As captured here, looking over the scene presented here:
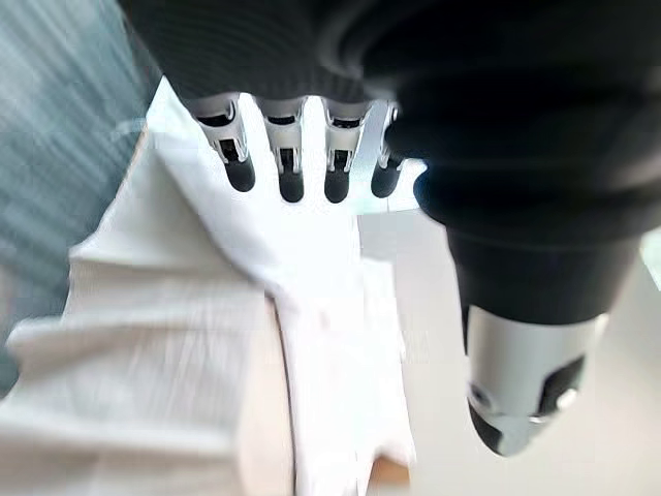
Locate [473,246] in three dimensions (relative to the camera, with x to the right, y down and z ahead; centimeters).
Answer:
(2.6, -0.4, 6.2)

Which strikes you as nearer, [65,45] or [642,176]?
[642,176]

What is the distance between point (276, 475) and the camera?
0.31 meters

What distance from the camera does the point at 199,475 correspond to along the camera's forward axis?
292 mm

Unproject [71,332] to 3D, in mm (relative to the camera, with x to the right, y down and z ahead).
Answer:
(-293, 73, 359)

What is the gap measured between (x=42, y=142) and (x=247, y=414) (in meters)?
0.72

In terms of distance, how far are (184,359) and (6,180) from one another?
55.7 centimetres

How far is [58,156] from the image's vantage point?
0.68 meters

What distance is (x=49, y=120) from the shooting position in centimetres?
66.3

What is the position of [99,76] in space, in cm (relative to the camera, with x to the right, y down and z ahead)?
(-59.0, -47.2, 80.3)

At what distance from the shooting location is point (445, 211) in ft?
0.21

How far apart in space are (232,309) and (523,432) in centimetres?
32.1

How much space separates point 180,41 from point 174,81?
0.95 inches

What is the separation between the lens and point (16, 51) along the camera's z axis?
0.60 m

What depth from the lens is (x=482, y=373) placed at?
7.6 centimetres

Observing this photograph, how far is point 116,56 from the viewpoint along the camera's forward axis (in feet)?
2.83

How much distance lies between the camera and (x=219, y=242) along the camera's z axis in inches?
16.14

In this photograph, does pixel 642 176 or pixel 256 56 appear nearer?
pixel 642 176

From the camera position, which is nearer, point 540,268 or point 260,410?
point 540,268

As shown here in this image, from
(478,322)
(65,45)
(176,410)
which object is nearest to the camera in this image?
(478,322)

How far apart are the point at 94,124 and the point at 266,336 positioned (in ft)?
2.54

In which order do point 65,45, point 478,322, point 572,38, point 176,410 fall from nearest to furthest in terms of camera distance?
point 572,38
point 478,322
point 176,410
point 65,45

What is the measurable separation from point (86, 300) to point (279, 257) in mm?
249
